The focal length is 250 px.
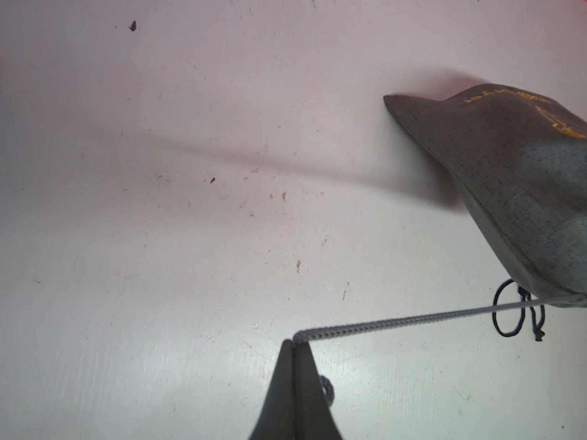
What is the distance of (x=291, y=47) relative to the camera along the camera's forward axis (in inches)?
9.60

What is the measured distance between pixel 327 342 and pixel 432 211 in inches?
7.19

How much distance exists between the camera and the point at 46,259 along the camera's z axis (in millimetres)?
178

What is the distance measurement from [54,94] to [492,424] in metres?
0.54

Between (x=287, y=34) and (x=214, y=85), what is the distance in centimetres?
9.2

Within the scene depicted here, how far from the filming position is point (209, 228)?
0.700ft

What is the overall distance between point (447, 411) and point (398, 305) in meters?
0.13

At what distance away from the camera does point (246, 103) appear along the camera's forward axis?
0.748 feet

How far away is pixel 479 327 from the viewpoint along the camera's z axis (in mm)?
301

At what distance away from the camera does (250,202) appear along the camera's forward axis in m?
0.23

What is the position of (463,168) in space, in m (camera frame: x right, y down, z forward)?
(0.151, -0.043, 0.218)

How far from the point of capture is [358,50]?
0.27 meters

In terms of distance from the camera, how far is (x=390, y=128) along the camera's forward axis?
27.4 centimetres

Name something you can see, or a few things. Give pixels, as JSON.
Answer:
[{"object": "taut grey cord", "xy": [416, 319]}]

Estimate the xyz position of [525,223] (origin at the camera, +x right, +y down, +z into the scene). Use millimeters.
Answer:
(173, 2, 185)

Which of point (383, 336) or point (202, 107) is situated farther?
point (383, 336)

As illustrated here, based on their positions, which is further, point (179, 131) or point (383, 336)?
point (383, 336)

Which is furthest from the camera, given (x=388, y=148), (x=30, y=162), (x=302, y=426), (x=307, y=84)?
(x=388, y=148)
